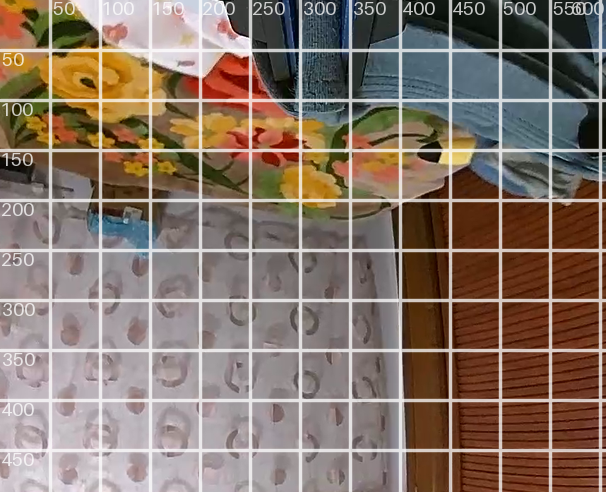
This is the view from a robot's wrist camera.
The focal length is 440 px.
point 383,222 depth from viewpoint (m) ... 2.51
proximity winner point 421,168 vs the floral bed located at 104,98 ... floral bed located at 104,98
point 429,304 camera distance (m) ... 1.40
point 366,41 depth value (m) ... 0.09
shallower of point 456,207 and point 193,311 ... point 456,207
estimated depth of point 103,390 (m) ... 1.76
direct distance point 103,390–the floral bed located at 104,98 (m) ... 1.31
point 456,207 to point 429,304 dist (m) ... 0.32
